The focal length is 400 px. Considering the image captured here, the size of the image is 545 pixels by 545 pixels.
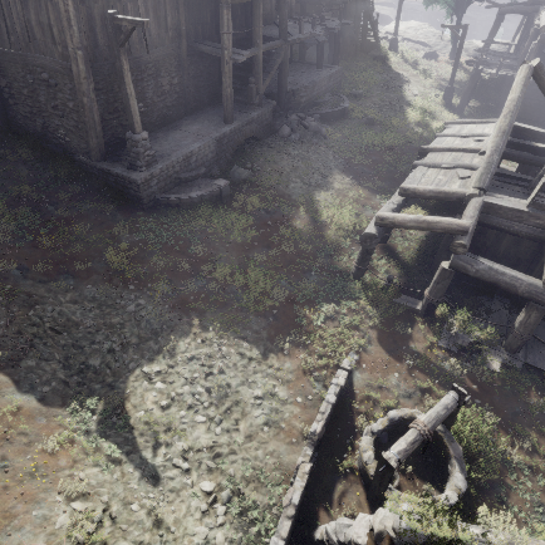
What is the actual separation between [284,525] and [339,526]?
0.94 metres

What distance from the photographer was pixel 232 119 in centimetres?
1648

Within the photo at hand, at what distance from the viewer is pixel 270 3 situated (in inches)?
771

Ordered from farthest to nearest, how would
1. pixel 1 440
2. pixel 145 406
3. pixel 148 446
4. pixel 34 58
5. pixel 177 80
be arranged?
pixel 177 80 → pixel 34 58 → pixel 145 406 → pixel 148 446 → pixel 1 440

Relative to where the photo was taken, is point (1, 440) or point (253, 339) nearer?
point (1, 440)

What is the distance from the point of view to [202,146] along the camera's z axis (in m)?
14.8

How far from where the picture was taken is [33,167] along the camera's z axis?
1413 centimetres

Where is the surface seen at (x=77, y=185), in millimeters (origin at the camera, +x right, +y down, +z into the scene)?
(-6829, -3107, 13701)

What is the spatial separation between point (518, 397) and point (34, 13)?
17.5 meters

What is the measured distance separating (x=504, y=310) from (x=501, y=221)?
9.00 ft

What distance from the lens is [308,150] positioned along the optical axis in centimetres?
1846

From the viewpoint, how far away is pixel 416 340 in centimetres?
1147

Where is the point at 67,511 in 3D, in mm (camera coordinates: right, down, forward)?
(-3180, 3637, 6654)

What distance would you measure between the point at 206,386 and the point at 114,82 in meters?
10.7

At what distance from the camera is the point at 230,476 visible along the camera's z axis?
27.6 ft

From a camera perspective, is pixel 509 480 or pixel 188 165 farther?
pixel 188 165

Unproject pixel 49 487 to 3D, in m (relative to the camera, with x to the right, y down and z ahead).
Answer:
(-3.59, 3.40, 6.87)

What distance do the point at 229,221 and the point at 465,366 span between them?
8.15 m

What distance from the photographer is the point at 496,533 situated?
5.47m

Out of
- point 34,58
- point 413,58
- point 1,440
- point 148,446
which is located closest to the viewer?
point 1,440

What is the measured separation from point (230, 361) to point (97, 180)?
843 centimetres

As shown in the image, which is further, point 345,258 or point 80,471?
point 345,258

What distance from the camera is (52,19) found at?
11353 millimetres
